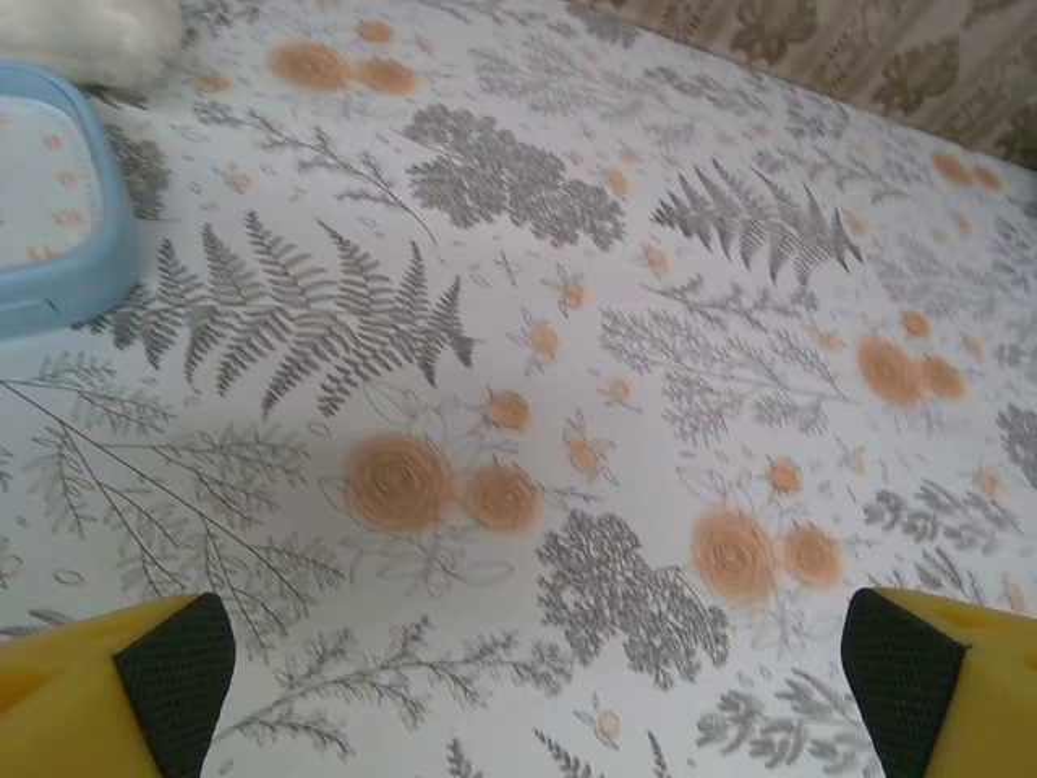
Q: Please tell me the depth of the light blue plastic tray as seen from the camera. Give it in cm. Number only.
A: 21.1
